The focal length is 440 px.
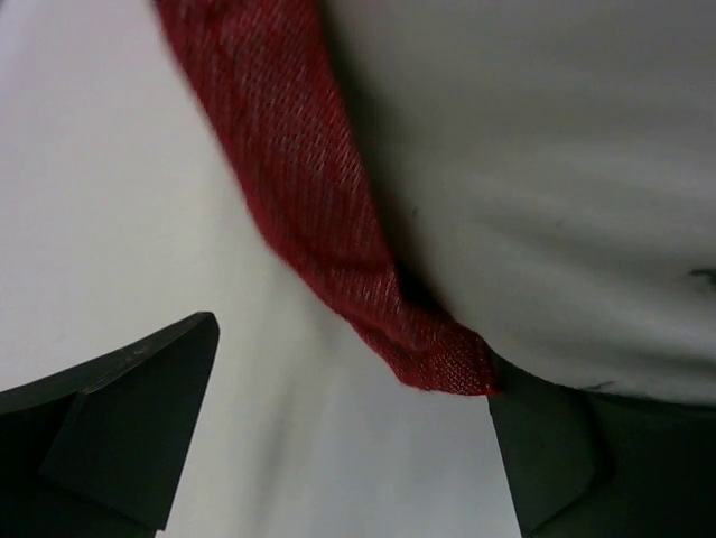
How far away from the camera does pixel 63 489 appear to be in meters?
0.076

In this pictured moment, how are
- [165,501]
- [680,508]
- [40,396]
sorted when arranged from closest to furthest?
[680,508], [40,396], [165,501]

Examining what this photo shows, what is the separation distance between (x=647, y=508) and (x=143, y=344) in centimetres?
11.2

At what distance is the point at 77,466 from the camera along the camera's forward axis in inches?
3.14

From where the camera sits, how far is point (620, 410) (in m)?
0.068

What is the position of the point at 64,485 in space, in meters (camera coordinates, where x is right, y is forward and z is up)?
(-0.052, 0.076, -0.038)

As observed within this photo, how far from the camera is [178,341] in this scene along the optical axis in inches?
4.86

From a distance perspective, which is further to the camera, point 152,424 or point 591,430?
point 152,424

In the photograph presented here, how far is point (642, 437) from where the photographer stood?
6.2 cm

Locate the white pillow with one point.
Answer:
(539,168)

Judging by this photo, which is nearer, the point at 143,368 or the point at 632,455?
the point at 632,455

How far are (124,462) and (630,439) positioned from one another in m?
0.099

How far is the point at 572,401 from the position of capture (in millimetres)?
83

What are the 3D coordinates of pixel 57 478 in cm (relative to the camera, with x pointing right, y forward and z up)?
(-5.2, 7.5, -3.6)

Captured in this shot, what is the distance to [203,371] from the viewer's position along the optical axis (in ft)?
0.465

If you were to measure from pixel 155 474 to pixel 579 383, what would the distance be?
10.2cm

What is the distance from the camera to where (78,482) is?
0.263ft

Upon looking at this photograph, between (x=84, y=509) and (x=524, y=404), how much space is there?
0.320 ft
